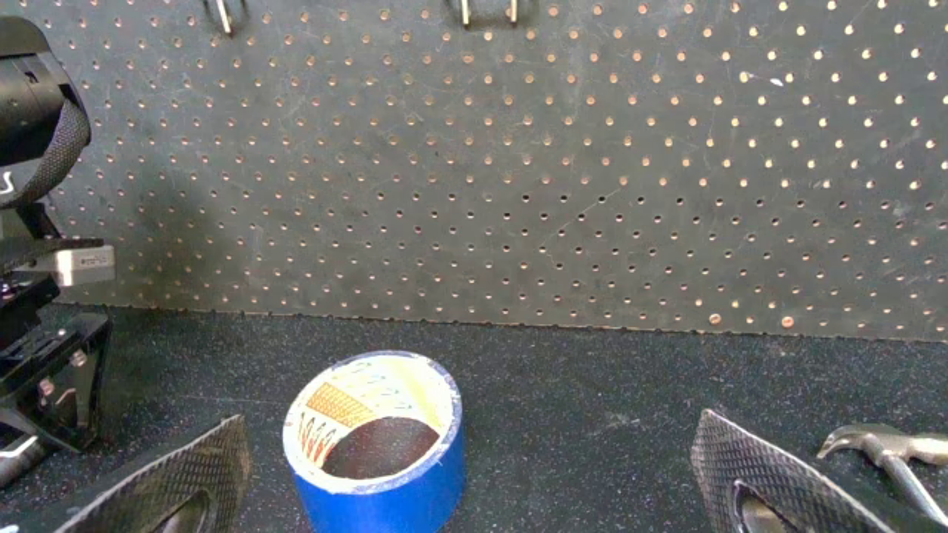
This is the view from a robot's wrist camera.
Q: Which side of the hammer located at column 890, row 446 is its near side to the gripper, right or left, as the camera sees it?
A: left
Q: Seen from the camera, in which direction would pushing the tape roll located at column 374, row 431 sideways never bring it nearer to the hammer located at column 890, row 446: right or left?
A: left
